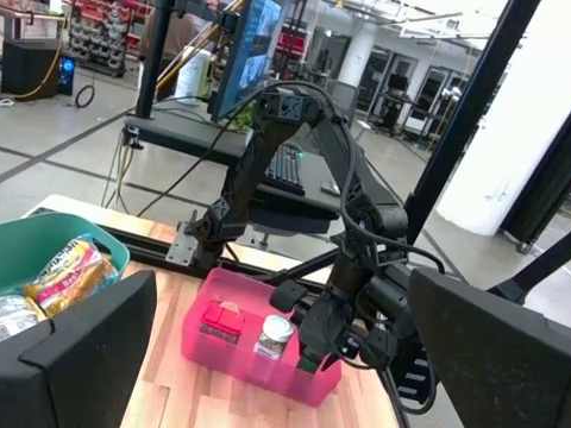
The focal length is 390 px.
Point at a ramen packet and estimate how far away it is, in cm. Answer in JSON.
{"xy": [80, 272], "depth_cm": 58.9}
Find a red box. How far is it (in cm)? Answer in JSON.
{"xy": [227, 357], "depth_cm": 58.7}
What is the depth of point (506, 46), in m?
0.60
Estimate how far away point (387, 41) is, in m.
4.75
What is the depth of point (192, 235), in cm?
88.1
